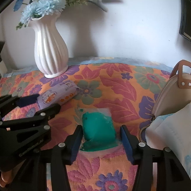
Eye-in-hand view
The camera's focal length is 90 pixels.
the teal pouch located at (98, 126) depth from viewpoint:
9.6cm
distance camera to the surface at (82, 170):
8.5cm
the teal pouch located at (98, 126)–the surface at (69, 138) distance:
3.5cm
